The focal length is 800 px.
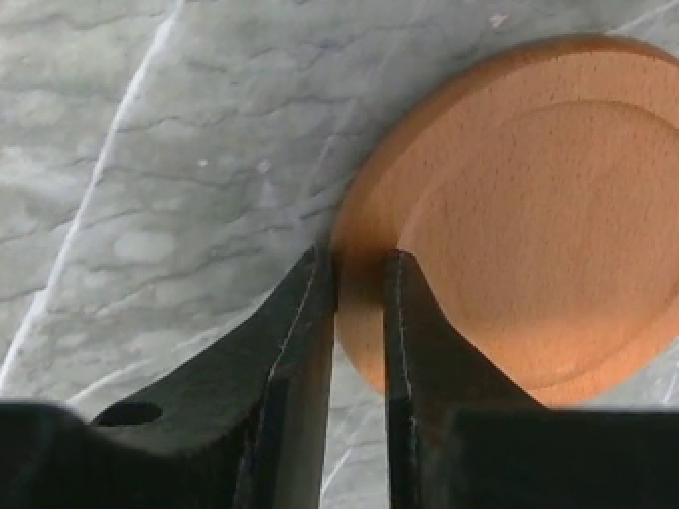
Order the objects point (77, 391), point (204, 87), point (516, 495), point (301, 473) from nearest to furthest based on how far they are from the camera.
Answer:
point (516, 495), point (301, 473), point (204, 87), point (77, 391)

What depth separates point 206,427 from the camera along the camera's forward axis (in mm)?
74

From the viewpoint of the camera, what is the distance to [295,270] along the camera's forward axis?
13.4 centimetres

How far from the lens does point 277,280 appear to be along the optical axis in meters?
0.15

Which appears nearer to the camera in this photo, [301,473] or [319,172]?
[301,473]

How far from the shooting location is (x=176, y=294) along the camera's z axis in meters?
0.15

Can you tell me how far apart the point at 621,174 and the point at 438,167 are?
0.04 meters

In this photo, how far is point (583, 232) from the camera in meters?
0.16

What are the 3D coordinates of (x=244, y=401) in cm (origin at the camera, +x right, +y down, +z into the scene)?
(-0.9, 1.5, 8.2)

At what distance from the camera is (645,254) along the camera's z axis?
0.539 ft

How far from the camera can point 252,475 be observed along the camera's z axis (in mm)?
73

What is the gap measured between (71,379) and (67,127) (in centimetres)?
5.2

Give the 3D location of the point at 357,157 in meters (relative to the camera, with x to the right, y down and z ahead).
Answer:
(0.003, -0.018, 0.142)

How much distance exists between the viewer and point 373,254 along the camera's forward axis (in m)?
0.15

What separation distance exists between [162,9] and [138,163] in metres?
0.03

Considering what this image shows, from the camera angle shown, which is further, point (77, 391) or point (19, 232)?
point (77, 391)

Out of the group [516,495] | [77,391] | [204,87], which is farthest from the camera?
[77,391]

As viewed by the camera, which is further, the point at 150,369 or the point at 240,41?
the point at 150,369

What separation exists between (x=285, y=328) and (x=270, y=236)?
0.146ft

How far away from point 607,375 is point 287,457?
0.11 metres

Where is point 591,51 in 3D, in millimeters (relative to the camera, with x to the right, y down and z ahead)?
(44, -36, 134)

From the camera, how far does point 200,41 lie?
123 millimetres
